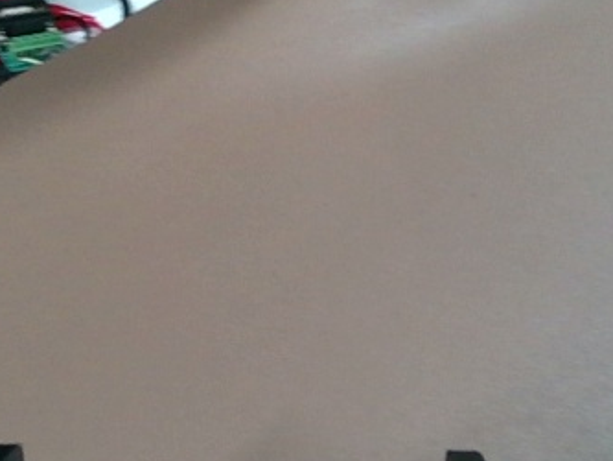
Camera-to-spot at [420, 174] range? Give it in millimetres.
roughly 294 millimeters
Camera-to-spot at [188, 295] range? Give it in millimetres.
roughly 265 millimeters
Camera-to-spot at [352, 413] range? Give it in millimetres.
roughly 236 millimeters
Camera-to-spot at [34, 338] range? Give it in millimetres.
roughly 258 millimeters
Camera-to-spot at [170, 26] range? Give it in millimetres.
roughly 353 millimeters
